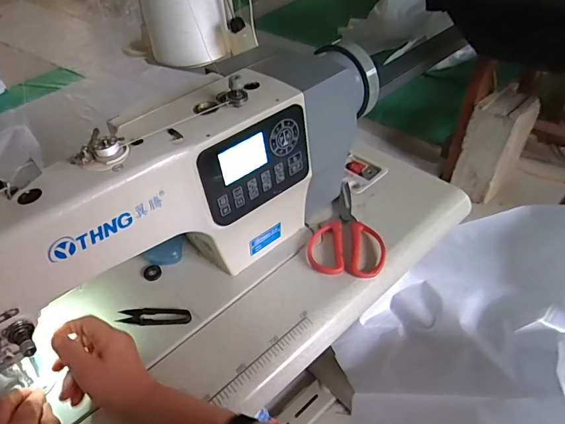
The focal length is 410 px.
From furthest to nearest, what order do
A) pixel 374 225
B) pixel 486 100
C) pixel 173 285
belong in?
pixel 486 100
pixel 374 225
pixel 173 285

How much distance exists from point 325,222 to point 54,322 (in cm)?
40.7

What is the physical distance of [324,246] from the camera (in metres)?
0.608

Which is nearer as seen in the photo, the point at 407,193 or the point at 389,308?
the point at 407,193

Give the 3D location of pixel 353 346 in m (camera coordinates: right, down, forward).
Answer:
(0.133, 0.256, 0.808)

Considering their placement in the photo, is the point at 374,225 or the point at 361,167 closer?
the point at 374,225

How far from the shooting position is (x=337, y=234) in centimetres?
61.6

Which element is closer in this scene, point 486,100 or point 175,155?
point 175,155

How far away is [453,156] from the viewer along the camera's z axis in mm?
1765

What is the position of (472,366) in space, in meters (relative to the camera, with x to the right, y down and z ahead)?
(0.316, 0.260, 0.734)

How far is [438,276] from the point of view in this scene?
0.822 metres

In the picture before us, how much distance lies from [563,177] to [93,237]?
1941mm

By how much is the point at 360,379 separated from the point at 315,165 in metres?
0.425

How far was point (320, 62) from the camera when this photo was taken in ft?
1.865

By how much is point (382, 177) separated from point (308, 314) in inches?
11.80

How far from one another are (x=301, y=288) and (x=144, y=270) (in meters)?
0.228

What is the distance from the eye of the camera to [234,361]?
0.488 m

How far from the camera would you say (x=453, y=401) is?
65.9 cm

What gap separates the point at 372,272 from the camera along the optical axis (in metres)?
0.571

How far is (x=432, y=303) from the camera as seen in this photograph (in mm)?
789

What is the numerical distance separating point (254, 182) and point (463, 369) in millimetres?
521

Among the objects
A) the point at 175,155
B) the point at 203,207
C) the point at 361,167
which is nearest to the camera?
the point at 175,155

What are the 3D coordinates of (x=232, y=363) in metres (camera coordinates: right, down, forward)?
(-0.060, 0.178, 0.486)
